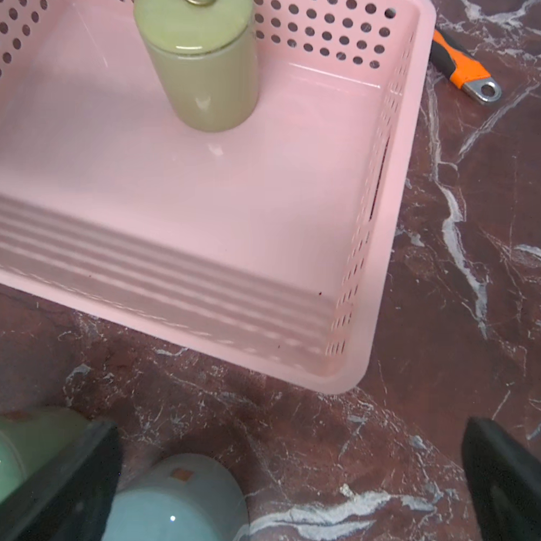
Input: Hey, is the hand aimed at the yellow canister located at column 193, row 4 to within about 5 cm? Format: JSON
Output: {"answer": false}
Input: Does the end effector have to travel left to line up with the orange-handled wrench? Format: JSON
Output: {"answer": false}
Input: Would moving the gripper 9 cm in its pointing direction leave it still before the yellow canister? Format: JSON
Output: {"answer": true}
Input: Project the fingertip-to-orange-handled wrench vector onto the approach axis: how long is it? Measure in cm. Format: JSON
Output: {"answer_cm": 28.8}
